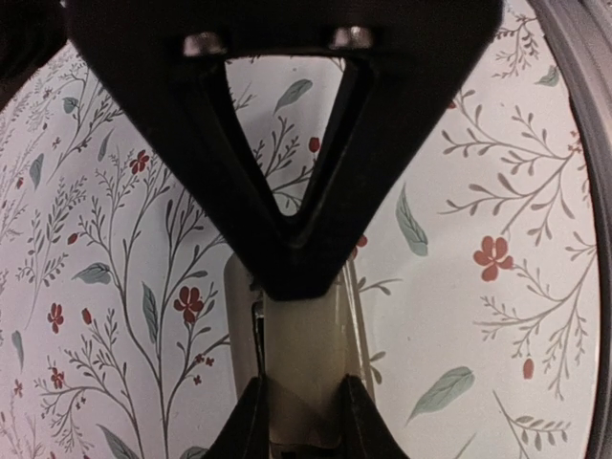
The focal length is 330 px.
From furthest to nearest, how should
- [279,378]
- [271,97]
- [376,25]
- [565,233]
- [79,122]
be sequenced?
1. [79,122]
2. [271,97]
3. [565,233]
4. [279,378]
5. [376,25]

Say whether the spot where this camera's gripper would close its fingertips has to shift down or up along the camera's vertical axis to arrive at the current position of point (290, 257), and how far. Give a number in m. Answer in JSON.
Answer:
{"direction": "up", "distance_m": 0.044}

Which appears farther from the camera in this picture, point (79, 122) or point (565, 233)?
point (79, 122)

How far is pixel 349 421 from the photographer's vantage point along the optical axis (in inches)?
2.86

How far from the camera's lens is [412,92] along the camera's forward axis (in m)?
0.05

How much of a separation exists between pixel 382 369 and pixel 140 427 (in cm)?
11.5

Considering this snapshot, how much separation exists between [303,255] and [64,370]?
16.4cm

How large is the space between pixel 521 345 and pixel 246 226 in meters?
0.12

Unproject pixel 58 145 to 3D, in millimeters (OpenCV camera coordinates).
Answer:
(-183, -59, 192)

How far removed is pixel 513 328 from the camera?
0.11 metres

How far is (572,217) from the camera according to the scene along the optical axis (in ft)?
0.38

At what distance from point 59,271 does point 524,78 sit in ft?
0.95

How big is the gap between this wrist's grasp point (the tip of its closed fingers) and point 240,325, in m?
0.04

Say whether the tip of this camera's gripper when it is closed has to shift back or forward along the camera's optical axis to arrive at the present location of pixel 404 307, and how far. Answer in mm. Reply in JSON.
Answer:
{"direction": "forward", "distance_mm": 26}

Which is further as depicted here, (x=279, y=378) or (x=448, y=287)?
(x=448, y=287)

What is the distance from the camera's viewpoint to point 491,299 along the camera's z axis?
4.46 inches

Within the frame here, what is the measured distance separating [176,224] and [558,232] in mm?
178

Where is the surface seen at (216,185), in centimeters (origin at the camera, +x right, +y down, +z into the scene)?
(-1.6, -0.7, 5.8)

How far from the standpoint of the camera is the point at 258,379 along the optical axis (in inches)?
3.47

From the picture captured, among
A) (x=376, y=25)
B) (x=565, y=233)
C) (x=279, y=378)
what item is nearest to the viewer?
(x=376, y=25)

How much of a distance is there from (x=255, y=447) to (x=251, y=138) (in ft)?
0.44

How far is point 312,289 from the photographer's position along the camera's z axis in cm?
8.2

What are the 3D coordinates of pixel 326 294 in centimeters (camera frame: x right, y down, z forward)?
(0.6, 1.9, 9.0)

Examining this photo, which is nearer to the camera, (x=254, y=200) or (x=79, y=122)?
(x=254, y=200)

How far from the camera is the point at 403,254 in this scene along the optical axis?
12.6 cm

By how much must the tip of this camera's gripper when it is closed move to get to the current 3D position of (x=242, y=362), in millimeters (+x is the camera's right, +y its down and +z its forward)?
(-25, 3, 28)

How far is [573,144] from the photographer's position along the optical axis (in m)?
0.12
